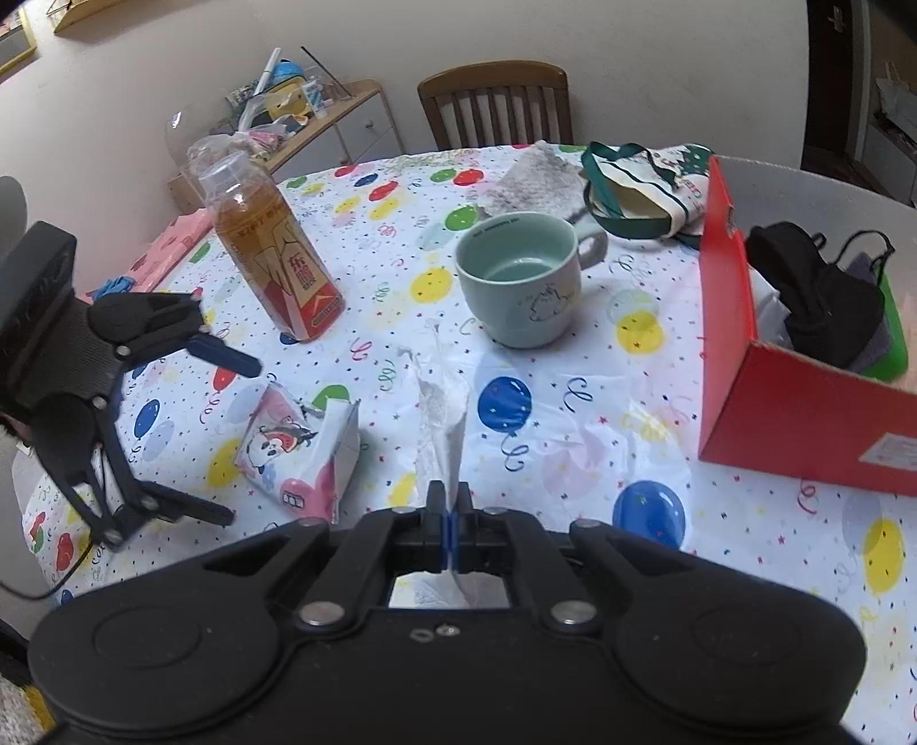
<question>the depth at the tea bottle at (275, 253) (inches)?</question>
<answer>Approx. 12.7 inches</answer>
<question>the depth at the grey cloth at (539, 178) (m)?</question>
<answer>Approx. 0.407 meters</answer>
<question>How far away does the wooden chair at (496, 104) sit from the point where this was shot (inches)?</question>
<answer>Approx. 40.6 inches</answer>
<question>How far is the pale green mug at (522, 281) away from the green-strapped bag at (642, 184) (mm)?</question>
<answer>Approx. 213 millimeters</answer>
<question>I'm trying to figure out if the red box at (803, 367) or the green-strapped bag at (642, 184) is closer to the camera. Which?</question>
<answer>The red box</answer>
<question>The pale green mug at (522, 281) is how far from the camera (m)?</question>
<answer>Approx. 0.253 meters</answer>
